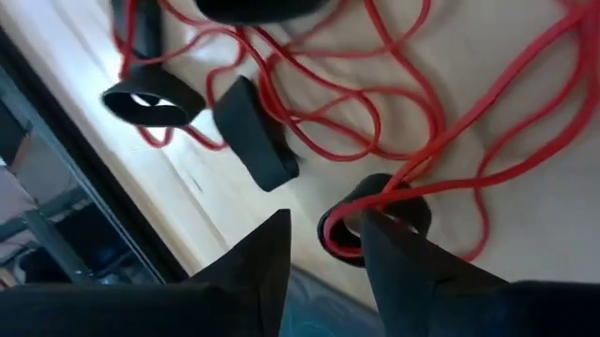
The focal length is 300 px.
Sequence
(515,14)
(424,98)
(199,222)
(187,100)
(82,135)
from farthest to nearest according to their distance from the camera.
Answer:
(82,135) → (199,222) → (187,100) → (424,98) → (515,14)

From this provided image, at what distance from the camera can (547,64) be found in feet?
0.265

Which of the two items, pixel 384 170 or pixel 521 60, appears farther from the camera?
pixel 384 170

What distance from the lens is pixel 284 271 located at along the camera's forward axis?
0.276 ft

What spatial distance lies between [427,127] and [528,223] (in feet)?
0.158

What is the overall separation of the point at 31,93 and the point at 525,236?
1.133 ft

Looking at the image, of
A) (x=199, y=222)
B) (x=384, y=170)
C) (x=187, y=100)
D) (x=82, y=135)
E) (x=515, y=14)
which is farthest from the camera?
(x=82, y=135)

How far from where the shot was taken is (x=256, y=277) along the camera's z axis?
0.194 ft

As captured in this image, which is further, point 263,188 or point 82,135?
point 82,135

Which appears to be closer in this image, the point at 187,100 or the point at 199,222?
the point at 187,100

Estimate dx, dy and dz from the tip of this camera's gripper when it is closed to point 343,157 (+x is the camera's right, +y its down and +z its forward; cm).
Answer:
(0.7, -2.5, 1.6)

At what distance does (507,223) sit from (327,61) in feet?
0.288

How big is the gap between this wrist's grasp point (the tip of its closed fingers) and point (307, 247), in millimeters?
71

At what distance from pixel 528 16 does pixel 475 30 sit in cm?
1.2

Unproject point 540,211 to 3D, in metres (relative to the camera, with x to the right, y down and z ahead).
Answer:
(0.079, 0.013, 0.100)

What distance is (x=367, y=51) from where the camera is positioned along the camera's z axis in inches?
4.10

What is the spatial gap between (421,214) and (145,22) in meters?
0.150

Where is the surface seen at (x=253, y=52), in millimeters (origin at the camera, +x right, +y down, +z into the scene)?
(-20, -48, 124)

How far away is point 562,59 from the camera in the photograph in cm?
7.9

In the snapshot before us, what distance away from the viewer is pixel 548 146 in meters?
0.088

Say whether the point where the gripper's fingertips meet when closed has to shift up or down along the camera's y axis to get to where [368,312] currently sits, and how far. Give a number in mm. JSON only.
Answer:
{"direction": "down", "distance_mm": 61}

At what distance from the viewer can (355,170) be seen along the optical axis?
5.13 inches

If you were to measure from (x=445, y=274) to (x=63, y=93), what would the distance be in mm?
301

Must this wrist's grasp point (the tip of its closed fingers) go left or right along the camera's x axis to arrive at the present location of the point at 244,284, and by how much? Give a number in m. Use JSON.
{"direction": "left", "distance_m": 0.021}

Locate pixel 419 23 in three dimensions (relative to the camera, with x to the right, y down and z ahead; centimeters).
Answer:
(3.5, -4.4, 9.1)

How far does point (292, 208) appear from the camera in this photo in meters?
0.166

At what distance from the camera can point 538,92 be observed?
8.5 cm
